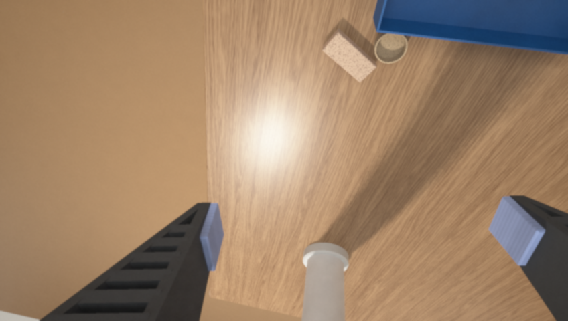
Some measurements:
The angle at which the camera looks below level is 48°.
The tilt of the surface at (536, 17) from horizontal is 0°.
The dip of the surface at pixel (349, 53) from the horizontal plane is 0°.
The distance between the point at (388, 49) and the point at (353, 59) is 37 mm.
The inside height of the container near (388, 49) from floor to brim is 10 mm.
